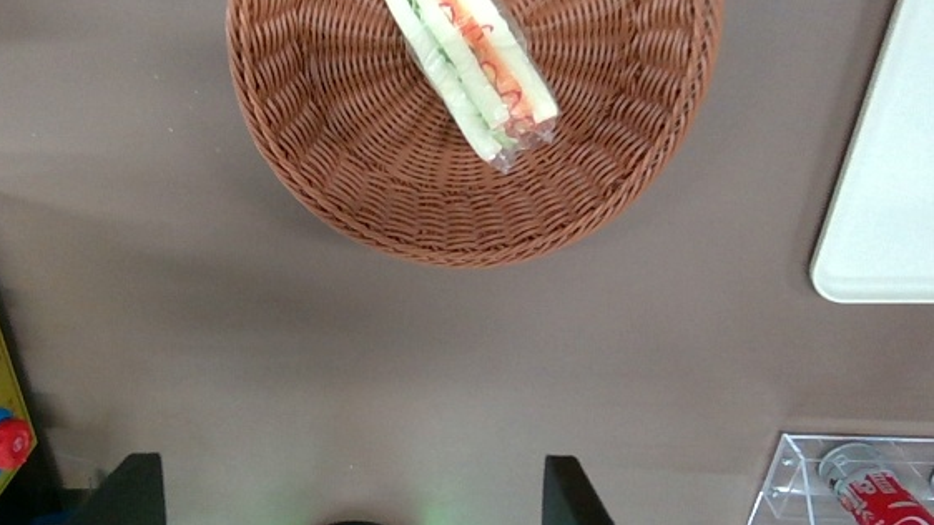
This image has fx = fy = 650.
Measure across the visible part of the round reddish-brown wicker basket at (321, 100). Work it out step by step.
True size ≈ 29.1 cm
Edges: (230, 58), (715, 58)
Size in the image = 715 - 230 = 485 px
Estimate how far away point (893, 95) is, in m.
0.441
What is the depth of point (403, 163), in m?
0.466
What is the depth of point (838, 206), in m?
0.475
